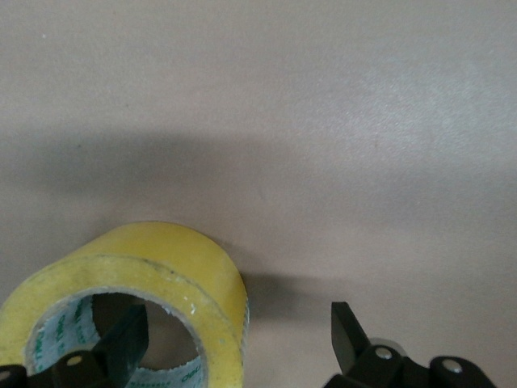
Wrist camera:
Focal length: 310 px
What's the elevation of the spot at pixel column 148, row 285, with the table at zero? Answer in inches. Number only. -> 1.9
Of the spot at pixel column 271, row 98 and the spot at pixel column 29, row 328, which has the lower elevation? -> spot at pixel column 271, row 98
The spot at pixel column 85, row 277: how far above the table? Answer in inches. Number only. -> 1.9
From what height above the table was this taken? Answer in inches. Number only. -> 6.3
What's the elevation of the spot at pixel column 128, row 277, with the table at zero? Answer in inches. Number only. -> 1.9
